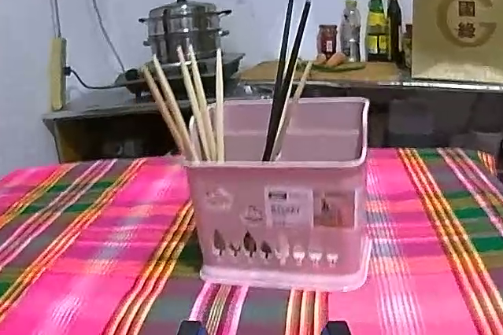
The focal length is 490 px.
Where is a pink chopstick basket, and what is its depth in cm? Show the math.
Position in the image: (282, 222)
Edges: (191, 195), (365, 193)
Size in the image = √((365 − 191)² + (195 − 193)²) = 174 px
Real size ≈ 14.2 cm
Distance from the camera = focal length × real size / size in the image = 490 × 14.2 / 174 = 40.0 cm
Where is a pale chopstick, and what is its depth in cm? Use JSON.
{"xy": [216, 140], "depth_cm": 42.2}
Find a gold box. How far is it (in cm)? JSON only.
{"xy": [466, 30], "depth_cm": 112.0}
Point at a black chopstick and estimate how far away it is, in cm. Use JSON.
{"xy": [278, 97], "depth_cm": 39.5}
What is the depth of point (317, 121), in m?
0.436
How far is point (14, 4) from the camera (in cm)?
122.6
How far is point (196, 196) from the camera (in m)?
0.400
